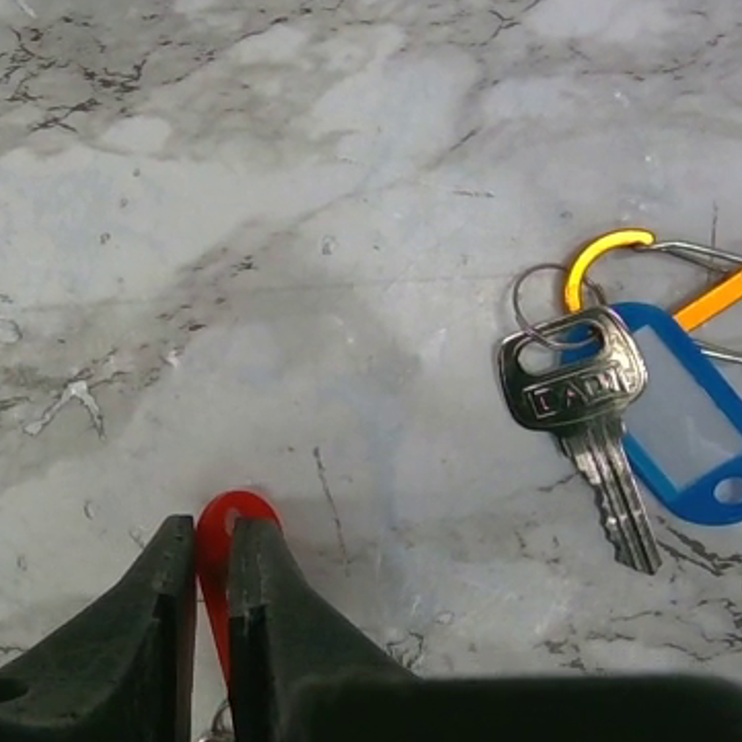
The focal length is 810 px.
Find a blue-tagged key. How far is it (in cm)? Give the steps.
Pixel: (714, 471)
Opposite edges: (630, 456), (723, 379)
Apparent size = √((723 - 630)² + (456 - 379)²) = 121 px
Real size ≈ 2.1 cm
Distance from the camera = focal length × real size / apparent size = 810 × 2.1 / 121 = 14.1 cm
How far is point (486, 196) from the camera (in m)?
0.151
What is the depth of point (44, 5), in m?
0.154
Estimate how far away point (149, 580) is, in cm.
10.9
